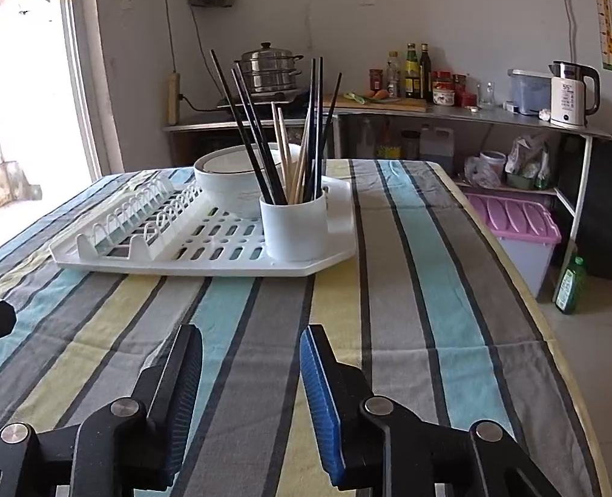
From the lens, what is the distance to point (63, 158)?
4.344 ft

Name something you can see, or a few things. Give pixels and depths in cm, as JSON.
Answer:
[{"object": "white dish rack", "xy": [106, 260], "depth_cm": 39.3}, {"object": "white cup", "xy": [295, 224], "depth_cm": 35.8}, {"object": "purple-lidded box", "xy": [517, 224], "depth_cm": 129.6}, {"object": "white bowl", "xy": [232, 175], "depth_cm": 42.9}, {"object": "counter", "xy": [432, 112], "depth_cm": 121.3}]

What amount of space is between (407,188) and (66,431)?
0.57 m

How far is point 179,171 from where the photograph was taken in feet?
2.41

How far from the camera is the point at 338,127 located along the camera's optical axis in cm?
133.8

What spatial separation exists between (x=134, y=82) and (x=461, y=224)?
4.391 ft

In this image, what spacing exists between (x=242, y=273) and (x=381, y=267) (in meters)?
0.14

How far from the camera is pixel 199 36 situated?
5.228 feet

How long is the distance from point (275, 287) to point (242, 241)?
4.05 inches

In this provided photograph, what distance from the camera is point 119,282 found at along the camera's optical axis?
368 millimetres

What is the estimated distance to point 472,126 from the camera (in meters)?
1.54

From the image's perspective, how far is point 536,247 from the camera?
1224 millimetres

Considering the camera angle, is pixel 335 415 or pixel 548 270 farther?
pixel 548 270

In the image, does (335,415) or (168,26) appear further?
(168,26)

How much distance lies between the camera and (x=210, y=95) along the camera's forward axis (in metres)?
1.75

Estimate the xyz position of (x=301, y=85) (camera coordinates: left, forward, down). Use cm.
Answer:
(0.5, 166.3, -77.3)

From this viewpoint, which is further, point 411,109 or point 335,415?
point 411,109

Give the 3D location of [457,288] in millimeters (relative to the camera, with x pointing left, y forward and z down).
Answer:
(-148, 340, 38)
